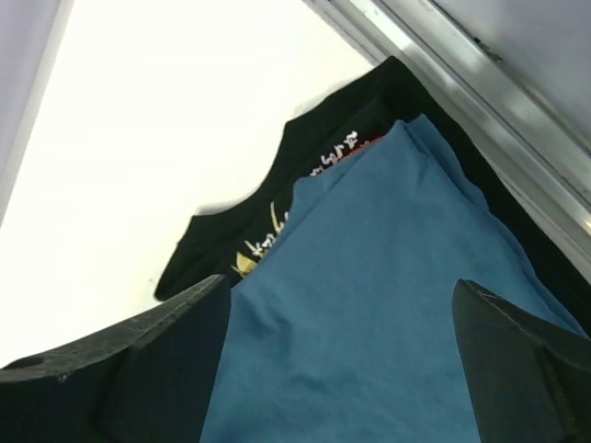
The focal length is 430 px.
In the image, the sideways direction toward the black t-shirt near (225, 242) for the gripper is left.
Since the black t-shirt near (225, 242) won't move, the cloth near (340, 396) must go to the left in the image to meet it.
